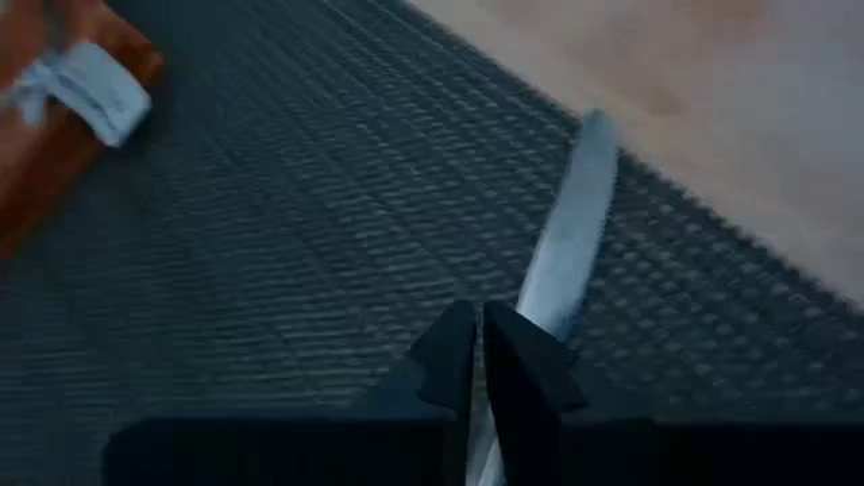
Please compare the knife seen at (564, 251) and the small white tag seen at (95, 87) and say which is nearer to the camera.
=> The knife
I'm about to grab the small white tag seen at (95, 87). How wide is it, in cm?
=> Approx. 3.5 centimetres
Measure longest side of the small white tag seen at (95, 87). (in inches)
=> Approx. 2.0 inches
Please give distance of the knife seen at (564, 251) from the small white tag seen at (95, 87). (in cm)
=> Approx. 25.7 centimetres
